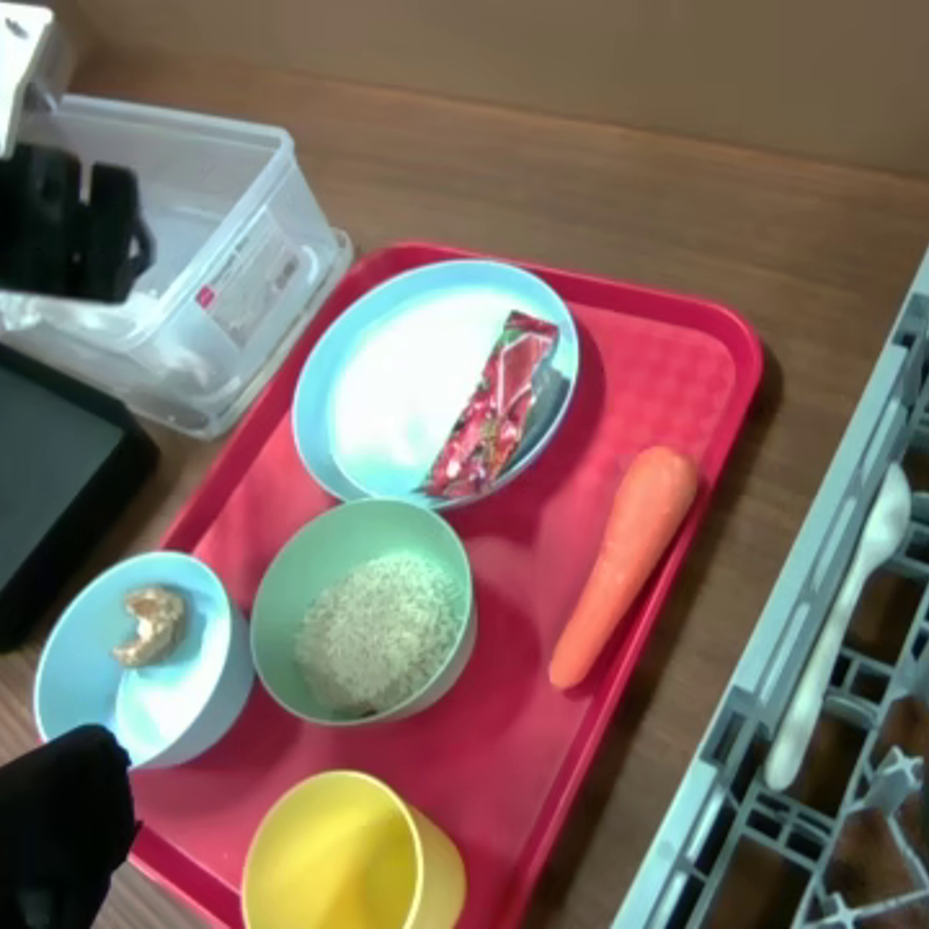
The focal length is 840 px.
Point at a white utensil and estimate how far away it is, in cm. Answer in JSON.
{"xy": [889, 512], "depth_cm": 37.3}
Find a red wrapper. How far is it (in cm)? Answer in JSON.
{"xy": [489, 429], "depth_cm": 48.1}
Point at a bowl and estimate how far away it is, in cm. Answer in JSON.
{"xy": [166, 705], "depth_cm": 46.2}
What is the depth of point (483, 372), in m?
0.51
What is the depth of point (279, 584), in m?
0.44
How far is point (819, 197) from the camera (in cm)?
52.6
